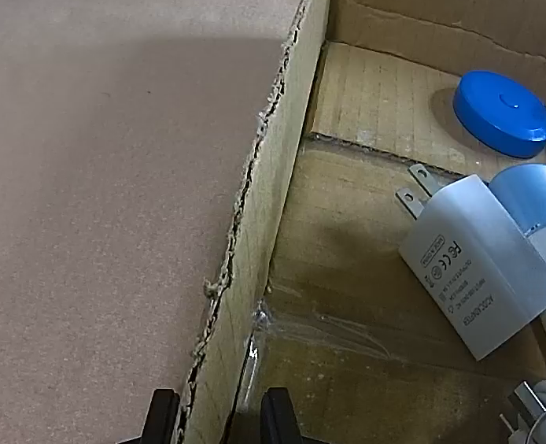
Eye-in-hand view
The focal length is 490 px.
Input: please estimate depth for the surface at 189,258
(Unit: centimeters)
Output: 15.7 cm.
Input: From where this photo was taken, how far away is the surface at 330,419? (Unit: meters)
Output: 0.124 m.
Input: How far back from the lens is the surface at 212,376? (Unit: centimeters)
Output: 8.2 cm.
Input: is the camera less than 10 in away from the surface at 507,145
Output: Yep.
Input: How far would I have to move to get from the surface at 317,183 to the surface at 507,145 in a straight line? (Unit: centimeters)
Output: 9.1 cm.
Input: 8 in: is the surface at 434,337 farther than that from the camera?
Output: Nope.
